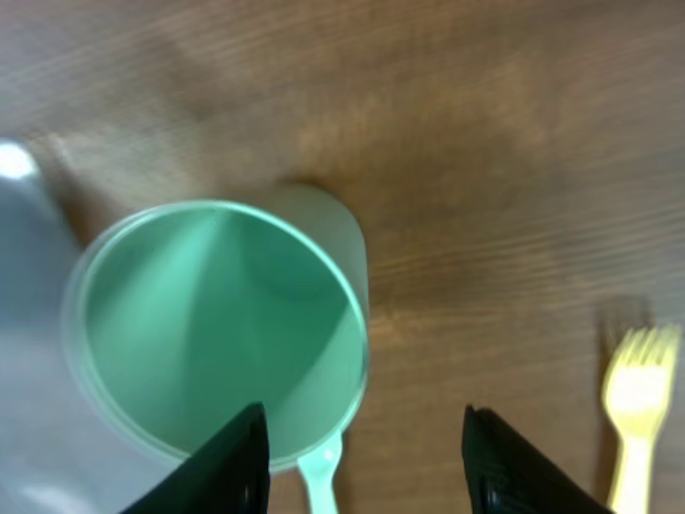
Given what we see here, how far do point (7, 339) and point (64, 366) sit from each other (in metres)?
0.030

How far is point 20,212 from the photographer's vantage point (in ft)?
0.697

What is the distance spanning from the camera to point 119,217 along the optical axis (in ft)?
0.679

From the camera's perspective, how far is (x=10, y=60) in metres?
0.191

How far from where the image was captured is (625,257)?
0.179m

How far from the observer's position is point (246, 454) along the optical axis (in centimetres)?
7.6

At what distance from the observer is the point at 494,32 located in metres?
0.160

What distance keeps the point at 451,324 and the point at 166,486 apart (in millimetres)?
155

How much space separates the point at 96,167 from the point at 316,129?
9.5cm

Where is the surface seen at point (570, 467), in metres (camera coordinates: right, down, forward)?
(0.110, 0.102, 0.215)

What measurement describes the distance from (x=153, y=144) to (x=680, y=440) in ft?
0.876

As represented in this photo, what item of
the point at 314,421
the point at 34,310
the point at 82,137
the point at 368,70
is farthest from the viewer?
the point at 34,310

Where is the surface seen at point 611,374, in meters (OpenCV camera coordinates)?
(0.117, 0.051, 0.193)

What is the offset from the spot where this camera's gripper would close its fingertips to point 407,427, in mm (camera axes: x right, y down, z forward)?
(24, 47, 126)

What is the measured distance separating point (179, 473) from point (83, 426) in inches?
8.77

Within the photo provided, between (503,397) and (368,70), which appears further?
(503,397)

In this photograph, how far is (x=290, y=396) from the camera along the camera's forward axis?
0.153 meters

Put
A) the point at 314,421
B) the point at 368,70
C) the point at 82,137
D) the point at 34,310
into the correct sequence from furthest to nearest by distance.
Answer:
1. the point at 34,310
2. the point at 82,137
3. the point at 368,70
4. the point at 314,421

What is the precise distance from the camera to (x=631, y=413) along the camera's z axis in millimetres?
193

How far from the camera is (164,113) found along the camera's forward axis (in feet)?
0.619

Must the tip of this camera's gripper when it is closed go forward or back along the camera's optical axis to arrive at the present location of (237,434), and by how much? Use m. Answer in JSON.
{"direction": "back", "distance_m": 0.017}

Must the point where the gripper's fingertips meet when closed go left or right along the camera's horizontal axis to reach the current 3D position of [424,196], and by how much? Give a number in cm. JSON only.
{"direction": "right", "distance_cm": 2.6}

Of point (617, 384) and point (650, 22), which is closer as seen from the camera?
point (650, 22)

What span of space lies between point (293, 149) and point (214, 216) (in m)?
0.041

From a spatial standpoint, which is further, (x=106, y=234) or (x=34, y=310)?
(x=34, y=310)

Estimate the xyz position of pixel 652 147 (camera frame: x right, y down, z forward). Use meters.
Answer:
(0.117, -0.041, 0.164)

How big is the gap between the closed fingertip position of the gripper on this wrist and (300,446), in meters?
0.045
